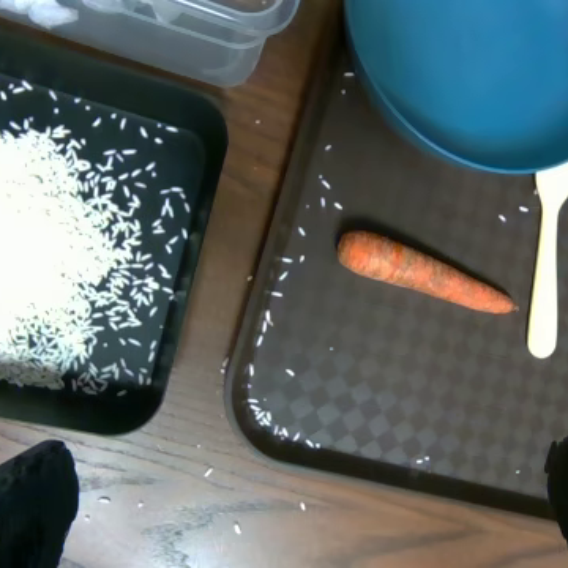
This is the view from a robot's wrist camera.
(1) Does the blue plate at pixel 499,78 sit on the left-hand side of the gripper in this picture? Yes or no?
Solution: no
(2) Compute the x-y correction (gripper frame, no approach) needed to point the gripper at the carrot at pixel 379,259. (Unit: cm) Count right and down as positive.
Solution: +4, +5
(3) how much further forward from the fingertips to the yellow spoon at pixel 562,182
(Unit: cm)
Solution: 29
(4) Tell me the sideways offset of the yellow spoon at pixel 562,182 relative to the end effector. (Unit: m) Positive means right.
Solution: +0.18
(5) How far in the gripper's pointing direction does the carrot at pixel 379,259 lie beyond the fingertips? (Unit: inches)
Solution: 8
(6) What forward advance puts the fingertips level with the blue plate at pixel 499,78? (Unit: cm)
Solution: 31
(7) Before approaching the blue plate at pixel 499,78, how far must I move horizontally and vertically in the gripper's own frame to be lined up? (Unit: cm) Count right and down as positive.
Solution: +13, -5
